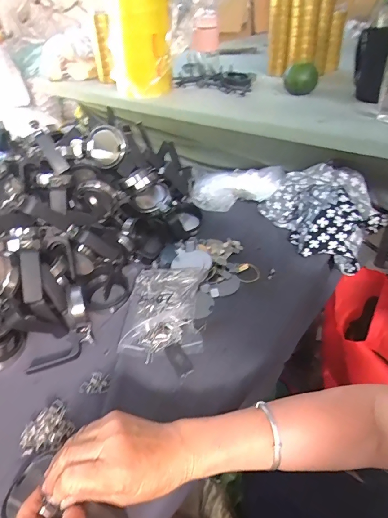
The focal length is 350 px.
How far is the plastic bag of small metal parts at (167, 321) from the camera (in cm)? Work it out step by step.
Opposite edges: (147, 269), (147, 363)
Physical size: about 14.2 cm
Size in pixels = 363 - 269 = 94 px
Distance = focal length * physical size / size in pixels = 350 * 14.2 / 94 = 52.9 cm
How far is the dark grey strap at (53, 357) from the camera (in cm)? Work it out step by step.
Opposite edges: (26, 372), (81, 346)
Physical size: about 8.3 cm
Size in pixels = sqrt((81 - 26)^2 + (372 - 346)^2) = 61 px
Distance = focal length * physical size / size in pixels = 350 * 8.3 / 61 = 47.6 cm
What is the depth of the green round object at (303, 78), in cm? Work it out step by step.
Opposite edges: (283, 78), (318, 78)
Physical size: about 7.7 cm
Size in pixels = 318 - 283 = 35 px
Distance = focal length * physical size / size in pixels = 350 * 7.7 / 35 = 77.0 cm
